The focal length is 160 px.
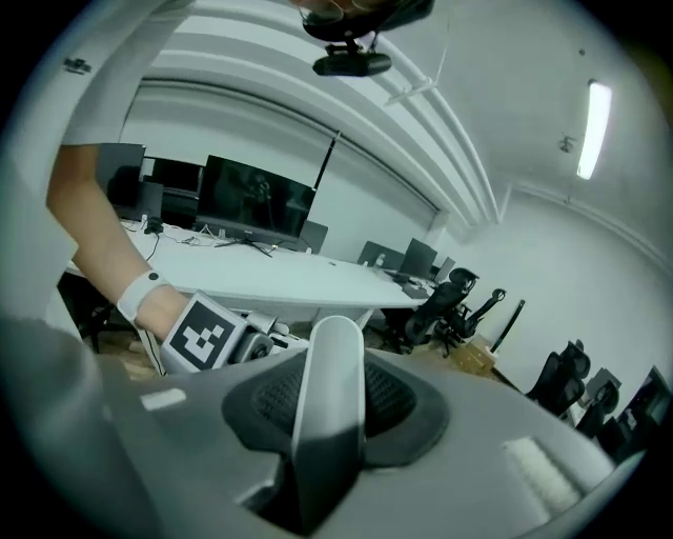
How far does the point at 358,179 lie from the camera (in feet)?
4.515

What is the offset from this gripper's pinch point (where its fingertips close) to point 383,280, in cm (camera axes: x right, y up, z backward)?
(43.2, -4.1, -127.0)

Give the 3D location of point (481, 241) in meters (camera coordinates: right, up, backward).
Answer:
(2.519, 0.493, -2.159)

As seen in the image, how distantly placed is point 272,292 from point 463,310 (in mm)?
2822

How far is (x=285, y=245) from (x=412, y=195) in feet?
5.322

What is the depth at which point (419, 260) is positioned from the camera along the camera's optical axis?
1.346 metres

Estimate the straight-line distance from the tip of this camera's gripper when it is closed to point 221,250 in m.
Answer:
0.918

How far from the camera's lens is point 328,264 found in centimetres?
119.0

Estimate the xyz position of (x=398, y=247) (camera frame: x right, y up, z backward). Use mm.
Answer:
(824, 292, -2000)

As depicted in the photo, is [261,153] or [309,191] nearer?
[309,191]

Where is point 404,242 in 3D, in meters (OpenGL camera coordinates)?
(0.924, 0.368, -2.016)

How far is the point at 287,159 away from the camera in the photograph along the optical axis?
3.493 ft

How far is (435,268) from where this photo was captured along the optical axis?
222.9cm

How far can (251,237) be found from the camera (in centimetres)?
98.1

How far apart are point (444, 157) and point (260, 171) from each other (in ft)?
5.805

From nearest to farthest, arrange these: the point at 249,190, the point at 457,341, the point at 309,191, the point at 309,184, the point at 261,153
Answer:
the point at 249,190, the point at 309,191, the point at 261,153, the point at 309,184, the point at 457,341

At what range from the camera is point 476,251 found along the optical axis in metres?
2.213

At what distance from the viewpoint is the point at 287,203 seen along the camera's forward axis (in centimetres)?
86.9

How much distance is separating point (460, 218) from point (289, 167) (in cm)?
251.0

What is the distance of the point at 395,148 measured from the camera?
1165mm

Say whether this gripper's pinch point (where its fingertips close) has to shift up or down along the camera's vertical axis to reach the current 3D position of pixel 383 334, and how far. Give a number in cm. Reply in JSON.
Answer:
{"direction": "down", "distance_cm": 69.8}

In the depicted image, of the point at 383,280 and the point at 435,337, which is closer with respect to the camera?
the point at 383,280

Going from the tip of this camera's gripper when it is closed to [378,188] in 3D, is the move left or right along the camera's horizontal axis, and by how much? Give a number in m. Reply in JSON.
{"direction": "right", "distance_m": 0.446}

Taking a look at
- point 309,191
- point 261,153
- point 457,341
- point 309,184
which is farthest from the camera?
point 457,341

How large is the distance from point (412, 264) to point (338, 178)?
1.016 m

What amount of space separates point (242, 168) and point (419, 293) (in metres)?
1.625
